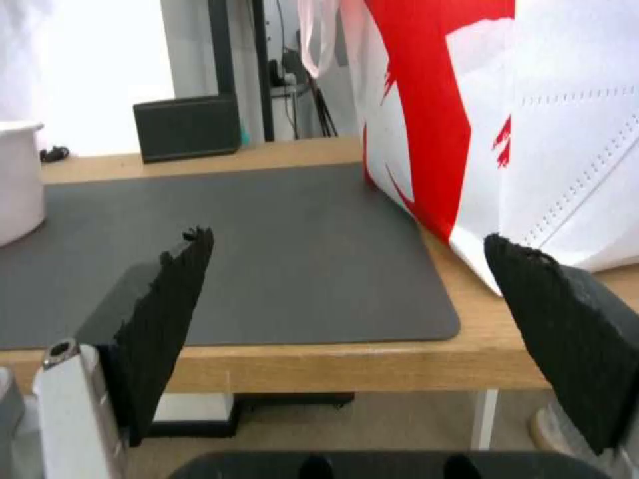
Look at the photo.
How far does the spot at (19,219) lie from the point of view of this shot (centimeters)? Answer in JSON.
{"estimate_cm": 37.6}

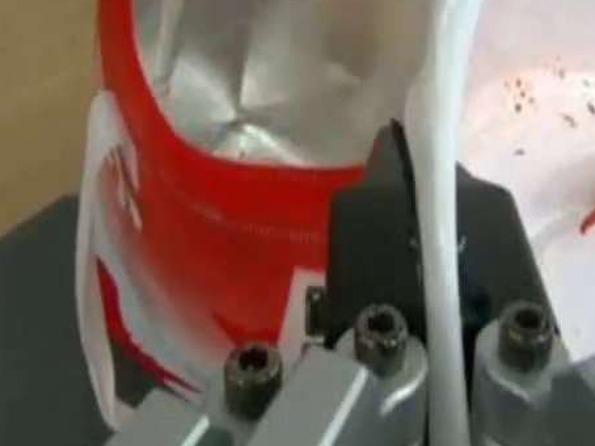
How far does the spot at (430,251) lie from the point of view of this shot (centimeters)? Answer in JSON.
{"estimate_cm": 11.1}

